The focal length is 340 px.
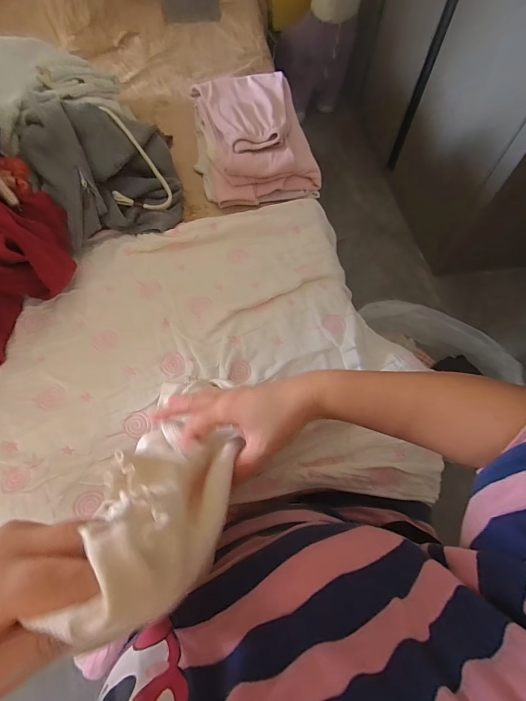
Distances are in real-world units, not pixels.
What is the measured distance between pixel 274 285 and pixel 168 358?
8.86 inches

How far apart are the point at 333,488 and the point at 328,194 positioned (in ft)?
3.878

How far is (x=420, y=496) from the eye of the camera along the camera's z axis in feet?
1.590

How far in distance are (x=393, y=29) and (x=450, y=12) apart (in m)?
0.241

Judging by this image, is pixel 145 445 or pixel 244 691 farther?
pixel 145 445

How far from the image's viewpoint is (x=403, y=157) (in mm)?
1213

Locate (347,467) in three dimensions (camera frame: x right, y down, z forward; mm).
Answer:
(120, 167, 491)

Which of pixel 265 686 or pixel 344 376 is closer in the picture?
pixel 265 686

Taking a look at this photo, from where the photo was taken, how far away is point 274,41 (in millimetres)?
1363

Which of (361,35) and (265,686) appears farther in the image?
(361,35)

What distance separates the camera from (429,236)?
1.165 metres

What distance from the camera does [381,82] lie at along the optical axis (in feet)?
4.009

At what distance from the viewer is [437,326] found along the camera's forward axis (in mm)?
871

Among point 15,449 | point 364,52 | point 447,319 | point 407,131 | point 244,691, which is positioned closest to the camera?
point 244,691

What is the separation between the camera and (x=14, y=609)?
139mm

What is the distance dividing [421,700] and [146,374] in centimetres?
45.8

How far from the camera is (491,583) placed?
215 mm

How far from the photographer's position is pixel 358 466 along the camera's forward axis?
489 mm

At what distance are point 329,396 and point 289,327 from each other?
28.3cm

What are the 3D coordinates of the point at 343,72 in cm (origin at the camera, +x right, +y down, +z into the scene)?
(33.1, -114.0, 140.4)

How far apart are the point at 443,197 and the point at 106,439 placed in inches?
45.25

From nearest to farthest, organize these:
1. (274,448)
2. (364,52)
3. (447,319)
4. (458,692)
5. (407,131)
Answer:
1. (458,692)
2. (274,448)
3. (447,319)
4. (407,131)
5. (364,52)

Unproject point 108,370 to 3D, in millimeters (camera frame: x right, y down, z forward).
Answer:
(-237, 31, 526)
